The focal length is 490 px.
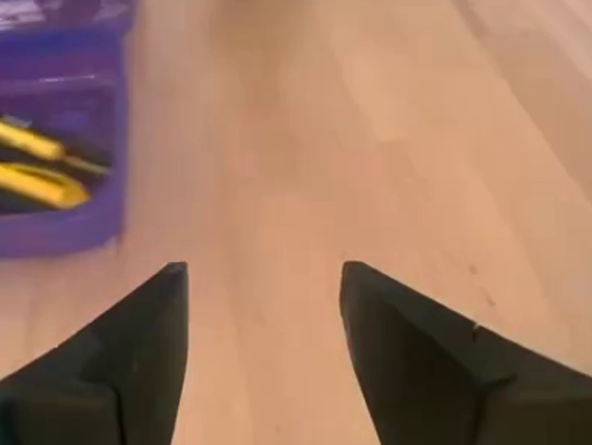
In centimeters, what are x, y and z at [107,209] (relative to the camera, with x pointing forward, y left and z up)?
(21.5, 8.6, 0.6)

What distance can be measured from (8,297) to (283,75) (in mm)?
206

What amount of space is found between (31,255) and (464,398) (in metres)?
0.22

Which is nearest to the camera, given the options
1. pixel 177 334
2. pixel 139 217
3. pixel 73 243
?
pixel 177 334

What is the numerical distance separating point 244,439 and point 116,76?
216 millimetres

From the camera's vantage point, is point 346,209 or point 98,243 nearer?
point 98,243

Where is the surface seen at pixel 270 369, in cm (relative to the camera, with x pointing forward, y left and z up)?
(20.9, 1.2, -6.1)

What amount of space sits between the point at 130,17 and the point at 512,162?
264 mm

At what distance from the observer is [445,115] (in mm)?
304

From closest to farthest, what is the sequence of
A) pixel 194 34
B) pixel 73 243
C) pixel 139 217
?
1. pixel 73 243
2. pixel 139 217
3. pixel 194 34

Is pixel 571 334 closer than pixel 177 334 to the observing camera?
No

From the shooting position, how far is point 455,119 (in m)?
0.30

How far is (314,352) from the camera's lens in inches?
8.46

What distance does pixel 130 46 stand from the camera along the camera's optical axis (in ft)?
1.06

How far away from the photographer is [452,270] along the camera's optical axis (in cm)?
24.4

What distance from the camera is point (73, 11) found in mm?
342

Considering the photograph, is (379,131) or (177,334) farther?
(379,131)

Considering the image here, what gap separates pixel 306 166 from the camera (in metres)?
0.27

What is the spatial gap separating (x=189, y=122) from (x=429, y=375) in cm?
24.0

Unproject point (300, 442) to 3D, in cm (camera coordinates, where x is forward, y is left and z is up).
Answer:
(19.5, -0.1, -8.5)

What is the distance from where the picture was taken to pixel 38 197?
238 millimetres

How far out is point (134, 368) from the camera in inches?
2.41

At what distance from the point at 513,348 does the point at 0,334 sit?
0.21 m
